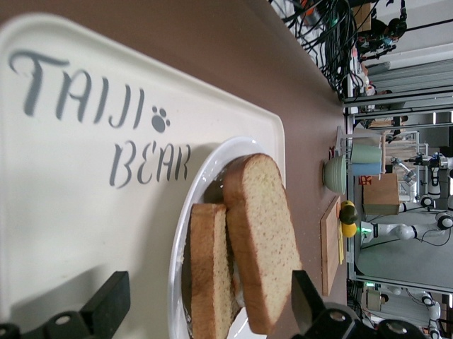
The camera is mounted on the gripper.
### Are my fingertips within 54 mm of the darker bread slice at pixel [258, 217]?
No

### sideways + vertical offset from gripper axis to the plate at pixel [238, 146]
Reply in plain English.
Shift 19 mm to the right and 78 mm up.

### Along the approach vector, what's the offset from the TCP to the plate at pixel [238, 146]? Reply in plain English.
Around 92 mm forward.

